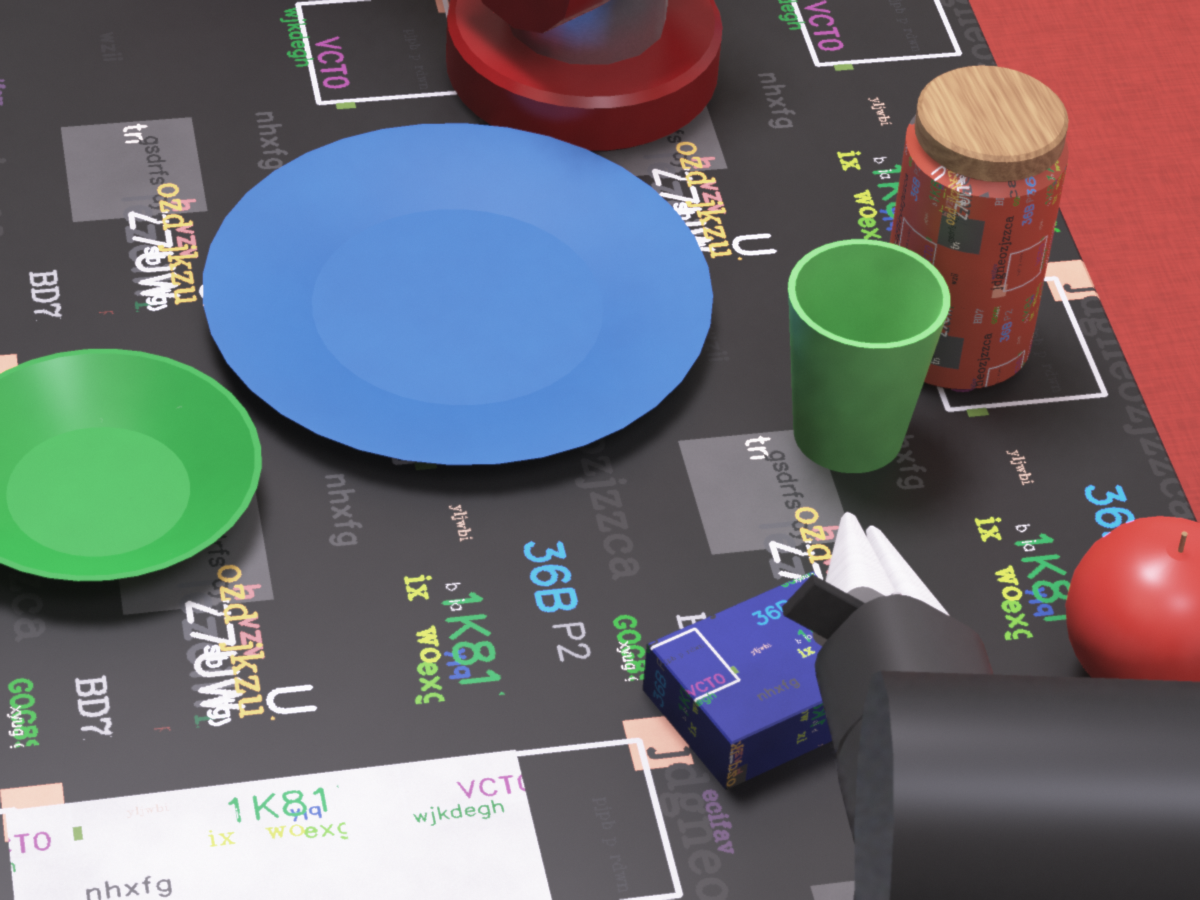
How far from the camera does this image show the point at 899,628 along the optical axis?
1.198 metres

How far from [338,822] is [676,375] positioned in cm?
29.3

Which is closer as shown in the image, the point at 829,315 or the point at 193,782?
the point at 193,782

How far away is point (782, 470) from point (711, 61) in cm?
26.1

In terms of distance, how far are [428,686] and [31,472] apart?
21.3 cm

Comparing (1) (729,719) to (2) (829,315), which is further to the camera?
(2) (829,315)

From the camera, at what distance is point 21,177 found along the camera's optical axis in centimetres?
165.9

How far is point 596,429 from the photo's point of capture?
153.3cm

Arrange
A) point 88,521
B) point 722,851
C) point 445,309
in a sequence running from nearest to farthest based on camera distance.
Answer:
point 722,851
point 88,521
point 445,309

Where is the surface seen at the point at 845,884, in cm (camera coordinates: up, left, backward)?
(-17.6, -9.9, -137.6)

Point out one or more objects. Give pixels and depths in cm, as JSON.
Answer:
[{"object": "plate", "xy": [457, 294], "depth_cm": 161.0}]

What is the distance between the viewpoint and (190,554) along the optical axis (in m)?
1.455

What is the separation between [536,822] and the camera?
1.390 metres

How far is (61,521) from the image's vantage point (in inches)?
58.66

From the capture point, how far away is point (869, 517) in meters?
1.526

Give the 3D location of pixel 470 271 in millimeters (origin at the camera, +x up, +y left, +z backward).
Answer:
(85, 62, -1622)

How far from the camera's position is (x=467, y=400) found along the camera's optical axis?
5.114 ft

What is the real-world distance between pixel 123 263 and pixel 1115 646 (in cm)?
51.5
